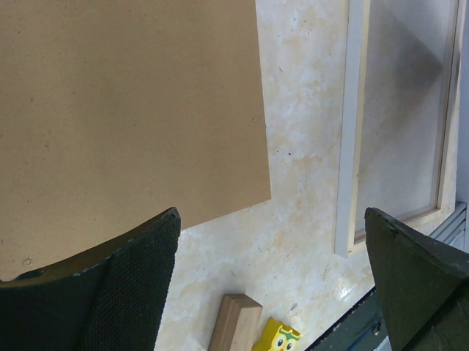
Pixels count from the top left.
[request] Robot, how far forward along the tool axis is the plain brown backing board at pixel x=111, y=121 from your fingertips (centimeters)?
[reply] 9.2
[request] Need the left-right offset of the owl wrt the fingertips. [centimeters] Positive means right.
[reply] 1.0
[request] Is the plain brown backing board right of the gripper or left of it?
[reply] left
[request] Determine the axial distance between the fingertips and the owl. [centimeters]
[reply] 1.0
